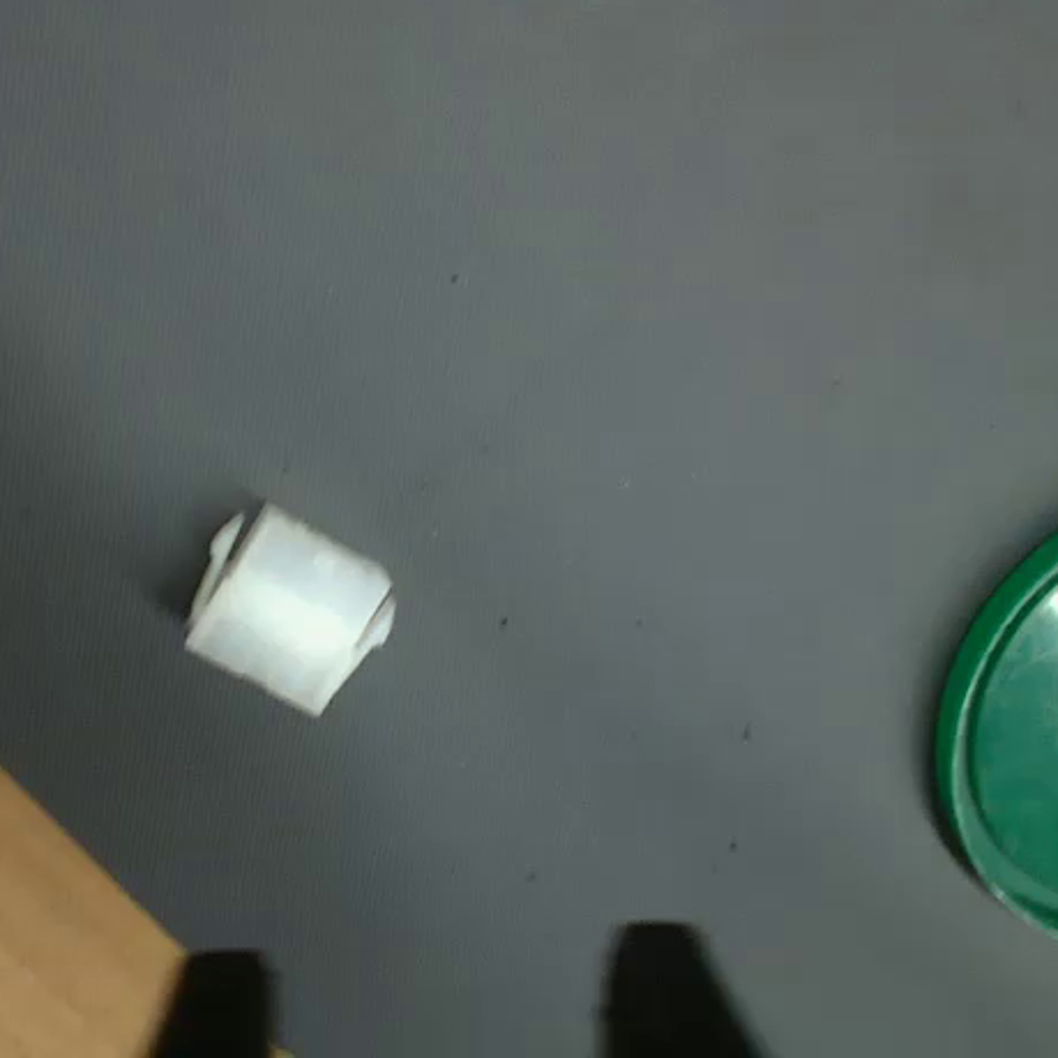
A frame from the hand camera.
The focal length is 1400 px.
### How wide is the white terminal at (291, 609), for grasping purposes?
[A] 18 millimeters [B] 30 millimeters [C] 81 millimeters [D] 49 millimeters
B

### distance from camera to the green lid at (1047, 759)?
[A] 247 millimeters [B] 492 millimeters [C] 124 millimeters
A

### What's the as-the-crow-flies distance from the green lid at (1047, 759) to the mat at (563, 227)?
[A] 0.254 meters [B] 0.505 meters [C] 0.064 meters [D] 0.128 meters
D

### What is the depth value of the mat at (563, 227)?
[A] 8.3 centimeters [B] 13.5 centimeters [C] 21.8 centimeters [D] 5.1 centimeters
C

